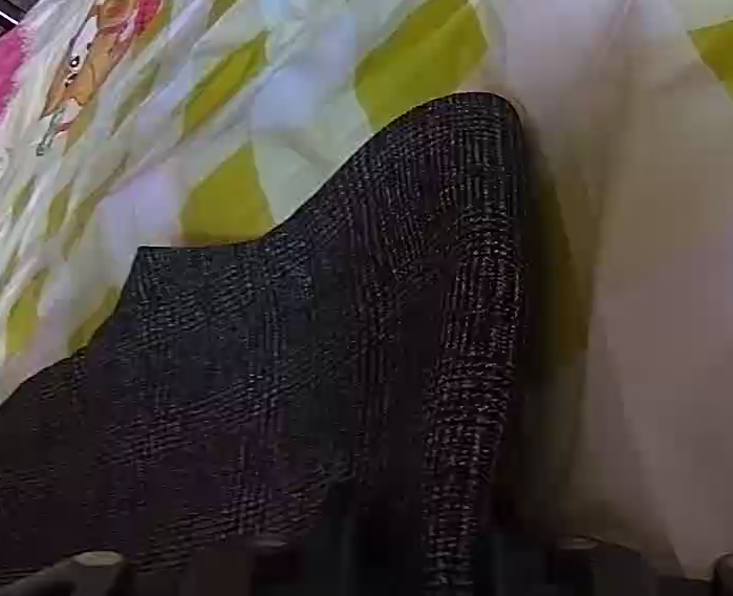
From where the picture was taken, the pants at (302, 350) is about 18 cm away.
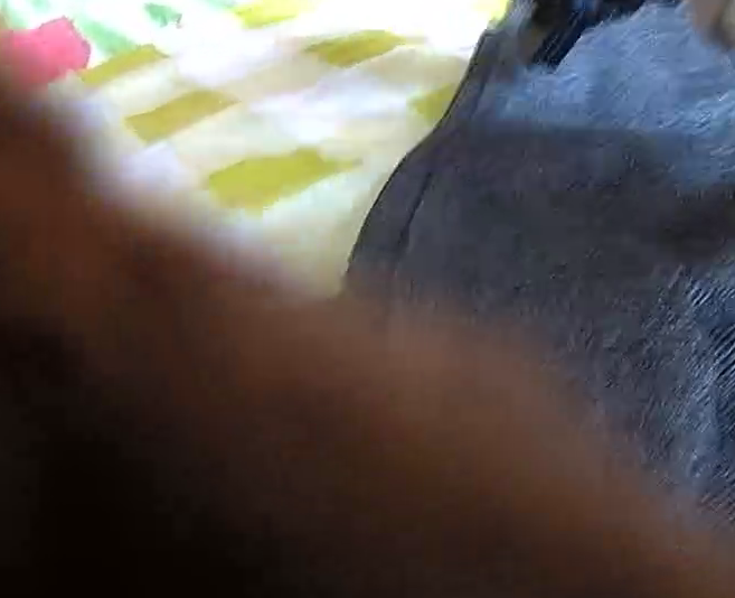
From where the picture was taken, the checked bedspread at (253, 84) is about 43 cm away.
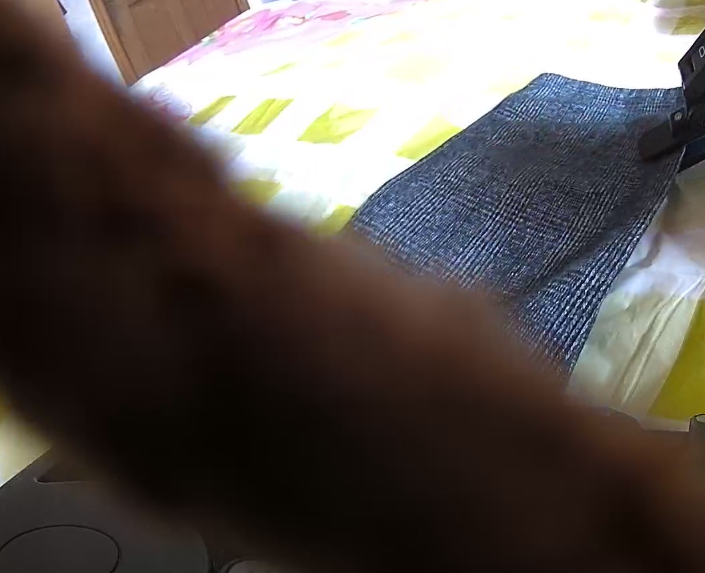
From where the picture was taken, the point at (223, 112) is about 53 cm away.
